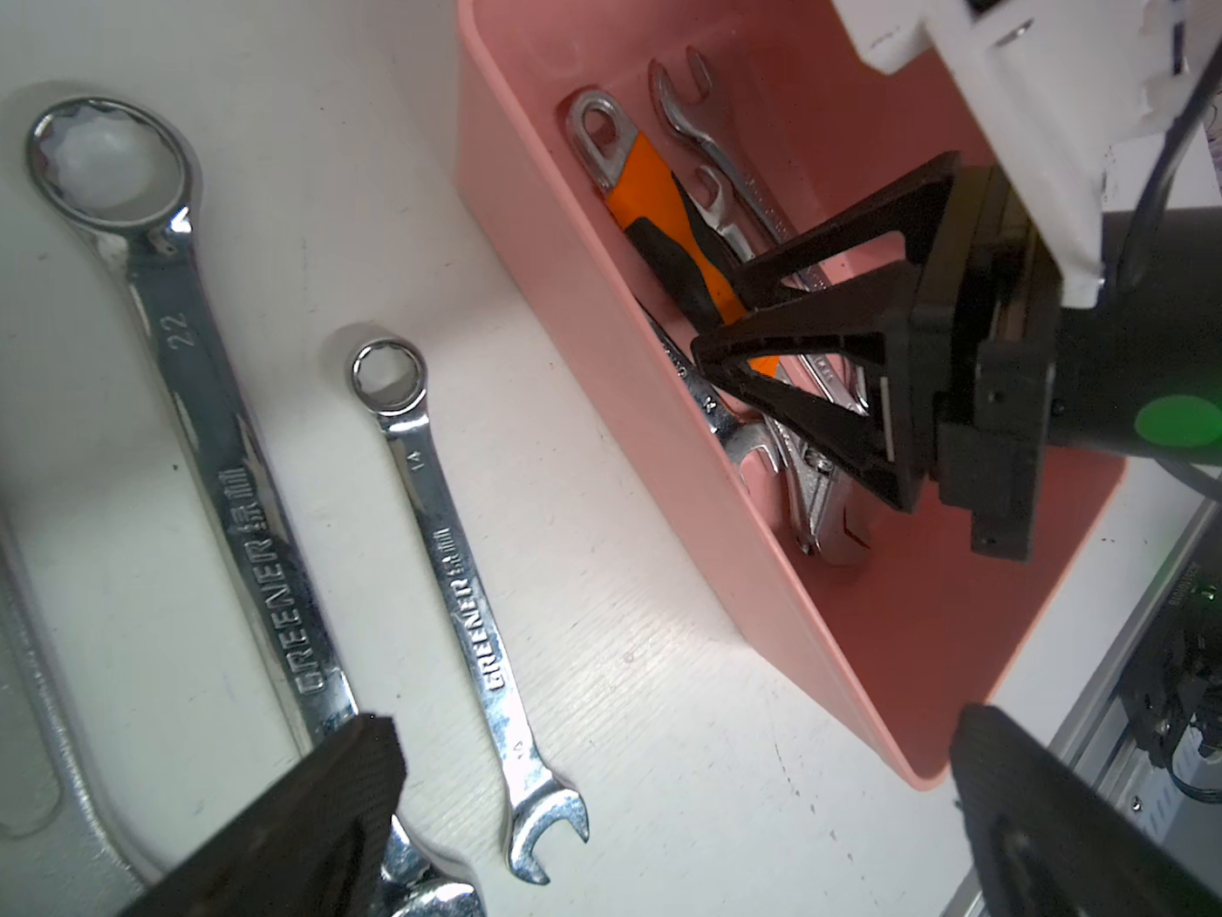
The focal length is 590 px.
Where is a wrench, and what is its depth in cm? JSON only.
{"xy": [542, 798], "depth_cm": 19.9}
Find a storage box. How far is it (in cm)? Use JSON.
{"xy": [897, 635], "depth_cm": 22.0}
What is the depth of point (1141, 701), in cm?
36.6
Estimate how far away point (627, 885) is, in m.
0.215
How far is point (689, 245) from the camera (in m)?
0.217
